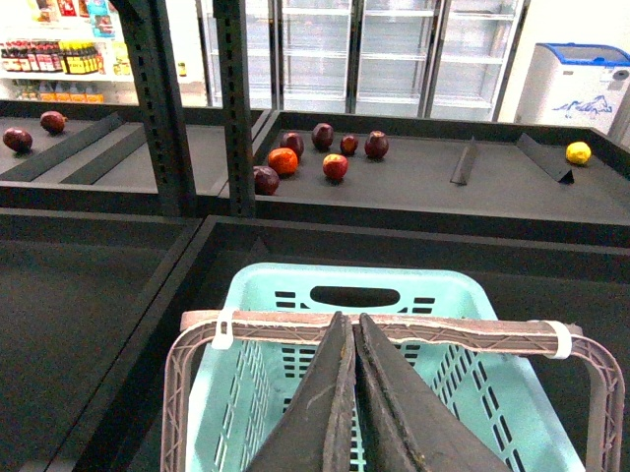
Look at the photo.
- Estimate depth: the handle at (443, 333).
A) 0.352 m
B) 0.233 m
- B
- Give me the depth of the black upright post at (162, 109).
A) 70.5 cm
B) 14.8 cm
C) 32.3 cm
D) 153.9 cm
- A
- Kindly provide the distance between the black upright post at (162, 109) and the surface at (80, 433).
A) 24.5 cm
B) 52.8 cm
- B
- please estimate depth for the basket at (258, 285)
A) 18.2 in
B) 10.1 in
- A
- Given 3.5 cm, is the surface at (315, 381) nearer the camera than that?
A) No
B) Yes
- A
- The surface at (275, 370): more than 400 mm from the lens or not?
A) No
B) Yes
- B
